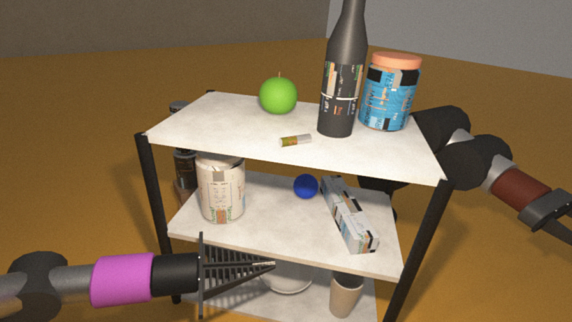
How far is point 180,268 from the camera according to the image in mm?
390

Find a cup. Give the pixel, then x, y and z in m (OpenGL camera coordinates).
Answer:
[343, 295], at (0.113, -0.264, -0.551)

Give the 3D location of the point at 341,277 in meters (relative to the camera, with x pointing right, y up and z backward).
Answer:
(0.120, -0.253, -0.609)

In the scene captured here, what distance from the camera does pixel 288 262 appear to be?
2.341 feet

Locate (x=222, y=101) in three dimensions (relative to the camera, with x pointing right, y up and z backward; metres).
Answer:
(-0.131, 0.123, -0.580)

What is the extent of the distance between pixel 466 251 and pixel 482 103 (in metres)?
1.789

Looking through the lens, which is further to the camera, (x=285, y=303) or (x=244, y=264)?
(x=285, y=303)

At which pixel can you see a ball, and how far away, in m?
(306, 186), 0.599 m

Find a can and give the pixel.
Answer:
(186, 170)

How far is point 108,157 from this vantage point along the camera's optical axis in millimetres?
1133

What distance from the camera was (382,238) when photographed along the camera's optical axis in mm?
540

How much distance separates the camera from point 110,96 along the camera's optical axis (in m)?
1.771

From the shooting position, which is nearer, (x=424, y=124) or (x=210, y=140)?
(x=210, y=140)

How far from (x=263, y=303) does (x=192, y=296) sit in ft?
0.519

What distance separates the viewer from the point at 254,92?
2.012 m

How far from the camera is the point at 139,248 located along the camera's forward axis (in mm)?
747

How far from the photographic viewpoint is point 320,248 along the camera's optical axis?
510 mm

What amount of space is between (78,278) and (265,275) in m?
0.394

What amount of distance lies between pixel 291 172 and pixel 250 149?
0.721 m

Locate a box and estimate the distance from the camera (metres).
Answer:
(348,216), 0.531 metres

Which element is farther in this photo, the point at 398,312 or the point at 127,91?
the point at 127,91
